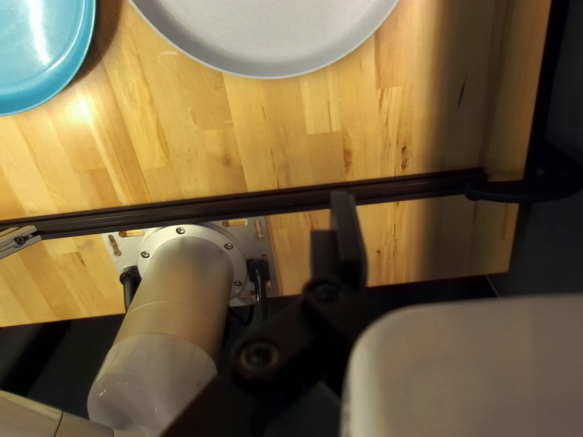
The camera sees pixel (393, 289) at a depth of 577 millimetres.
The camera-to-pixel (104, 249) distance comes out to 506 millimetres.
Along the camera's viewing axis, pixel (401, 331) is 74 millimetres out.
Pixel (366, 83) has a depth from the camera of 406 millimetres.
